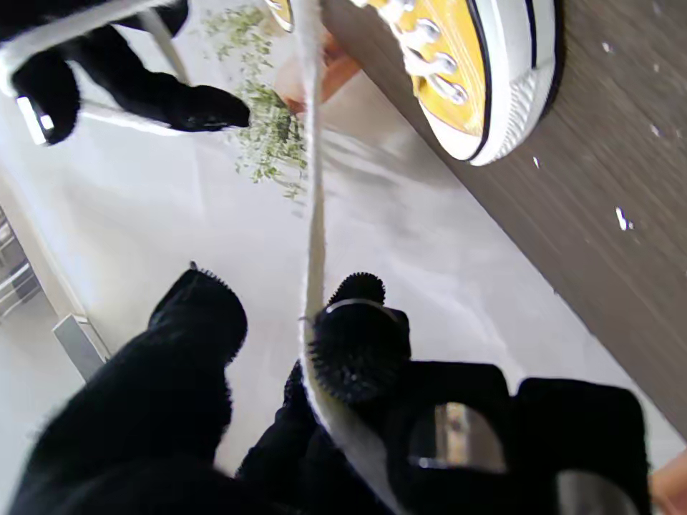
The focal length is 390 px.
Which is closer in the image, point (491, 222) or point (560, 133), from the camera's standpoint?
point (560, 133)

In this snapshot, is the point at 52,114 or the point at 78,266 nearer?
the point at 52,114

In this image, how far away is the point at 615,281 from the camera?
0.286 m

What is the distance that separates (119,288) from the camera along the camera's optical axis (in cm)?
60.5

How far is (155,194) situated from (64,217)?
15.5 cm

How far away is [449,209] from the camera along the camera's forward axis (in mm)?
496

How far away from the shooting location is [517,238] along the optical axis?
1.480 feet

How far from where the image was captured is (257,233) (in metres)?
0.566

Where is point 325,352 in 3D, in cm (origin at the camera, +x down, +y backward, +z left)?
(1.8, -7.2, 0.3)

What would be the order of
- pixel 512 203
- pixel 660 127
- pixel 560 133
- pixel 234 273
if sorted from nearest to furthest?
pixel 660 127
pixel 560 133
pixel 512 203
pixel 234 273

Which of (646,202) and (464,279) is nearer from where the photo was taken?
(646,202)

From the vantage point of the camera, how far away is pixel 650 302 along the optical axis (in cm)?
25.9

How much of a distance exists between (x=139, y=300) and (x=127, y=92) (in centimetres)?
48.1

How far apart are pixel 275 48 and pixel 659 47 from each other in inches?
20.44

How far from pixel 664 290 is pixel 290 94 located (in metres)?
0.486

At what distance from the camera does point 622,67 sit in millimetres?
145

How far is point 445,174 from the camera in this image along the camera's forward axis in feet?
1.630

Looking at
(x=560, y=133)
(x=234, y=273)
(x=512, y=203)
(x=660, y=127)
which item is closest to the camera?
(x=660, y=127)

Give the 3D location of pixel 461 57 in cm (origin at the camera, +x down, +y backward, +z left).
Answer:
(-8.9, -17.6, -5.3)

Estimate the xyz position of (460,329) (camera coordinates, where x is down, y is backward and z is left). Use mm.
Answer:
(94, -493, -152)

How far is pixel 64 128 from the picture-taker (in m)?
0.181

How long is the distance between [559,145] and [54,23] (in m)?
0.248

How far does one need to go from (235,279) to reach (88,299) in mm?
238
